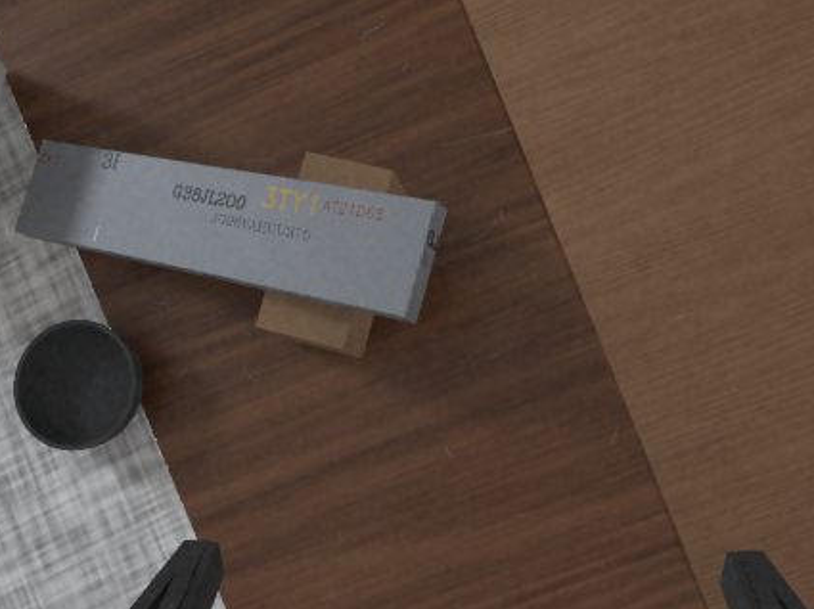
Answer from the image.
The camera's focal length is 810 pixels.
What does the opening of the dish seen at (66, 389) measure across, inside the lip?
0.050 m
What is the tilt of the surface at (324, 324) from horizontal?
0 deg
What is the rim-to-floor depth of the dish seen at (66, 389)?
0.011 m
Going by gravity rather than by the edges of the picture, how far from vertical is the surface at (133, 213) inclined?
76 deg
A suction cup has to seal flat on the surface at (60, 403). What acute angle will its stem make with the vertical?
0 deg
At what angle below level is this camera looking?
75 deg
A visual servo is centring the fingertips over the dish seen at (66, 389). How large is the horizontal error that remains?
0.188 m
